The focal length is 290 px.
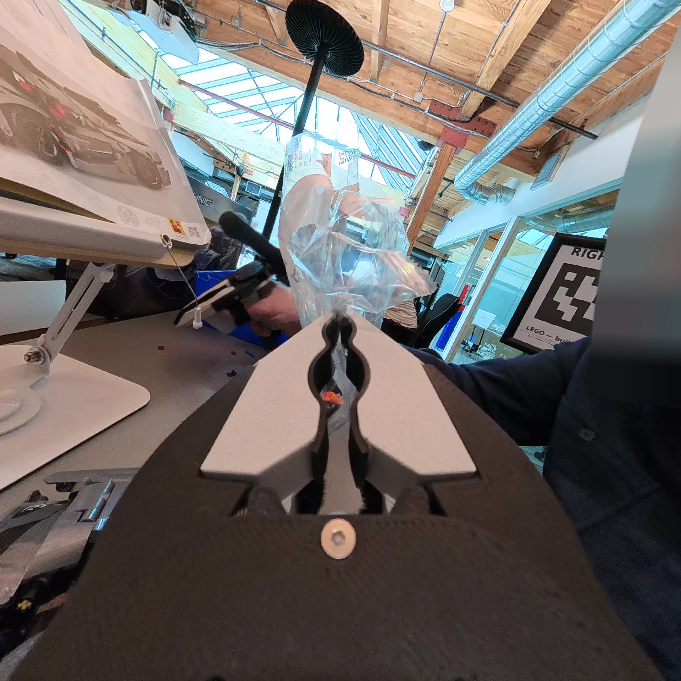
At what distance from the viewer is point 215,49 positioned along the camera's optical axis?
374.0 centimetres

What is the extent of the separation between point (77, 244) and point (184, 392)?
20.7cm

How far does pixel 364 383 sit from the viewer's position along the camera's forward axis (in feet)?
0.296

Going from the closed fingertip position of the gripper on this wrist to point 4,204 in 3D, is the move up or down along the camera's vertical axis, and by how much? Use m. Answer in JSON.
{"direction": "up", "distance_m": 0.060}

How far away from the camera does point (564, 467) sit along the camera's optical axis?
343 millimetres

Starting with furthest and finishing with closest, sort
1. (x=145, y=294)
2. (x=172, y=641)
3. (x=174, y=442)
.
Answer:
(x=145, y=294)
(x=174, y=442)
(x=172, y=641)

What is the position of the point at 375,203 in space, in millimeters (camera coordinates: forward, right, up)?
(134, 17, 64)

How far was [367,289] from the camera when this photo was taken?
0.133 m

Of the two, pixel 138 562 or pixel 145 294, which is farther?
pixel 145 294

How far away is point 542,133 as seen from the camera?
3.594 m

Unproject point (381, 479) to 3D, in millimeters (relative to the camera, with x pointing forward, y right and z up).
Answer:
(70, 10, -34)

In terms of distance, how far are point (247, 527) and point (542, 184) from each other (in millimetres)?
4772

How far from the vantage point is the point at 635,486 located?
0.279 meters

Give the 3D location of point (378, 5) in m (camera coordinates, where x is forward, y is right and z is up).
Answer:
(2.616, 0.349, 3.065)

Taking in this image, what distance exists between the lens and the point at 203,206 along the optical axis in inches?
22.28

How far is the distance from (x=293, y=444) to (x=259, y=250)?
398 millimetres

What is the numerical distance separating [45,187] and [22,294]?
15.35 inches

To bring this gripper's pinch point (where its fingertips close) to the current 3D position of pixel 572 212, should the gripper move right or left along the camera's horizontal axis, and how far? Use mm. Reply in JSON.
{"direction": "right", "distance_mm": 2814}

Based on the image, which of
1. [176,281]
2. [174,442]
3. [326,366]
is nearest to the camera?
[174,442]

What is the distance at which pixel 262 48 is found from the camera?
3755 millimetres

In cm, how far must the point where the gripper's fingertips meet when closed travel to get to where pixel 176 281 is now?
55.6

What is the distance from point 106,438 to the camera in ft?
0.839

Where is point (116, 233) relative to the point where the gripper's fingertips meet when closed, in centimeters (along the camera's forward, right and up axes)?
(6.7, -17.2, 6.6)

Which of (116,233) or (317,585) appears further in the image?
(116,233)

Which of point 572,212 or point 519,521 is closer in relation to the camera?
point 519,521

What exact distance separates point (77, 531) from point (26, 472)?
11.2 centimetres

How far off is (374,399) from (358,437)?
14 millimetres
